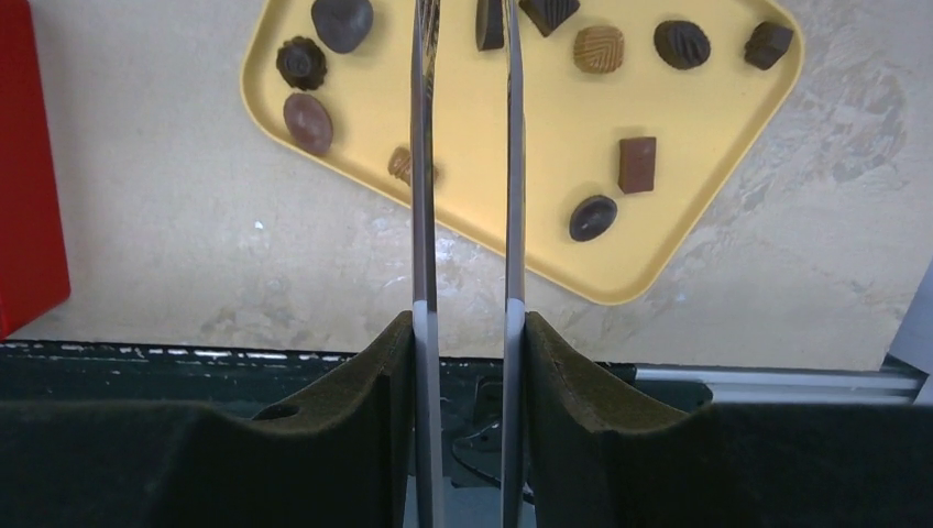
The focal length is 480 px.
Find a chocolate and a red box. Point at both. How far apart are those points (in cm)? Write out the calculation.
Chocolate: at (681, 43), depth ≈ 29.0 cm
Red box: at (33, 264), depth ≈ 29.0 cm
Offset in the image plane ≈ 42.0 cm
Depth offset = 29.0 − 29.0 = 0.0 cm
Distance = √(offset in the image plane² + depth offset²) = √(42.0² + 0.0²) = 42.0 cm
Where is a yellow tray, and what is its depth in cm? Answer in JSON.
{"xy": [704, 107], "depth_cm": 32.0}
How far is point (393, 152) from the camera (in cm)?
30.9
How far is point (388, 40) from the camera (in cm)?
28.7
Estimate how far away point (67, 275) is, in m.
0.321
